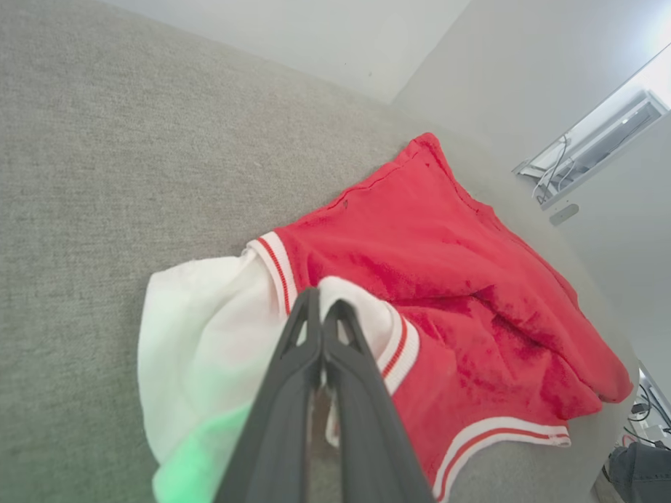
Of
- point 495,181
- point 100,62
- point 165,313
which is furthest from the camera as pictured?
point 495,181

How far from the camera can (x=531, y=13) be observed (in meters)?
0.699

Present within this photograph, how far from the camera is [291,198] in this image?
224 mm

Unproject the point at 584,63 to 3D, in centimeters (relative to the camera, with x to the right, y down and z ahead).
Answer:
(65.2, -49.3, 91.8)

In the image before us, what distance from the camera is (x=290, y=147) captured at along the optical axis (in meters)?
0.257

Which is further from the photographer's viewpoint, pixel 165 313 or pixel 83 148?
pixel 83 148

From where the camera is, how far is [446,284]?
0.760 feet

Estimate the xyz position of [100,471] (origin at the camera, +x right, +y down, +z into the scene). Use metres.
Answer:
(-0.075, 0.071, 0.112)

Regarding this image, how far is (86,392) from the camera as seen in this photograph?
0.391 ft

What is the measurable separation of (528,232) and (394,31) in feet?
1.368

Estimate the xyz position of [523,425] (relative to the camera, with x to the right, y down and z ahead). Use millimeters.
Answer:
(127, 118, 246)

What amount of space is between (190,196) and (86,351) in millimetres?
87

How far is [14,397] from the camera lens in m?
0.108

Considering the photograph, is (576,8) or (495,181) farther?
(576,8)

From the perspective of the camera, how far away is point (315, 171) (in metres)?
0.256

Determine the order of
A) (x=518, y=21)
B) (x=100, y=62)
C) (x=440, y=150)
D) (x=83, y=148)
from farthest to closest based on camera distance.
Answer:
(x=518, y=21) > (x=440, y=150) > (x=100, y=62) > (x=83, y=148)

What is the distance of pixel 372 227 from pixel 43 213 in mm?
179

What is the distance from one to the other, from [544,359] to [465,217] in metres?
0.136

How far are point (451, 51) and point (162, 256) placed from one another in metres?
0.741

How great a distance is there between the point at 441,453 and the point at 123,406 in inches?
6.21

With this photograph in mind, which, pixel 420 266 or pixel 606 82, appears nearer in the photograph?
pixel 420 266

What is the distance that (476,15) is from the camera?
64.9 centimetres

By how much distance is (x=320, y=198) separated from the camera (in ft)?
0.790
